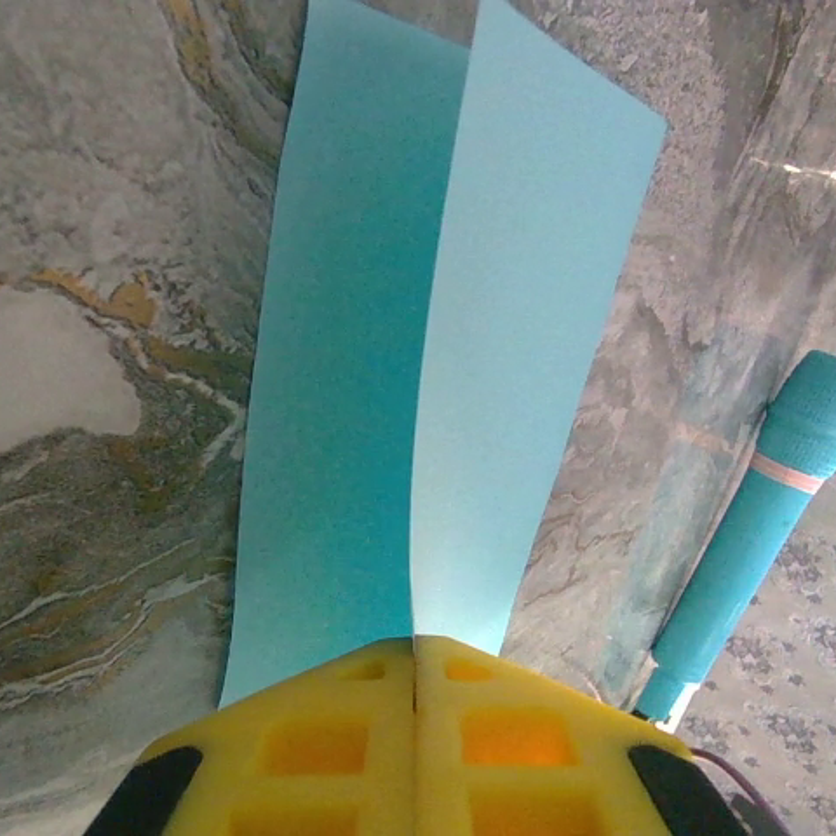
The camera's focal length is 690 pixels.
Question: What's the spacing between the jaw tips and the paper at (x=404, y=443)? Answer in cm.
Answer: 3.6 cm

